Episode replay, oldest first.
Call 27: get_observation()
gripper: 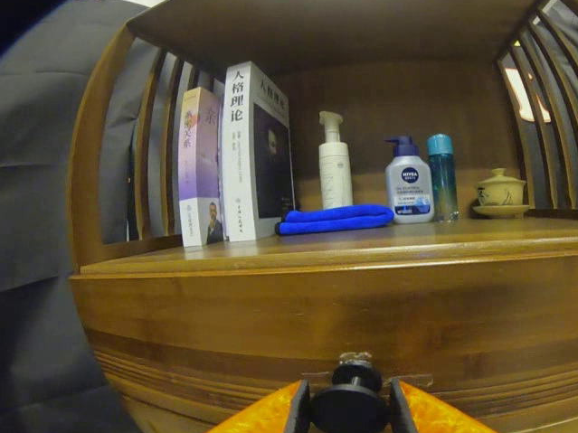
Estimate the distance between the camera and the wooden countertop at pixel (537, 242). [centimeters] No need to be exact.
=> roughly 12 cm
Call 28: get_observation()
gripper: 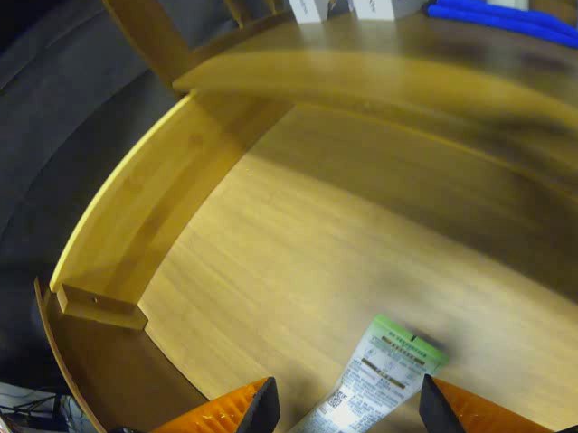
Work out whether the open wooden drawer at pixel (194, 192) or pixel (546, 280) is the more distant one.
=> the open wooden drawer at pixel (194, 192)
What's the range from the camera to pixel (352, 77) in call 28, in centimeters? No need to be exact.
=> roughly 13 cm
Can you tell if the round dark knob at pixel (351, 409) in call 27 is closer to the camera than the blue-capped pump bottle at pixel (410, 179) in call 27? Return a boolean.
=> true
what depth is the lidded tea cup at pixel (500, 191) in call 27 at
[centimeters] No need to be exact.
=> roughly 34 cm
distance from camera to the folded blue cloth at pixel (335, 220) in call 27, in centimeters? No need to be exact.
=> roughly 34 cm
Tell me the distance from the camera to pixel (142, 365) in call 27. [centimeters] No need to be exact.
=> roughly 21 cm
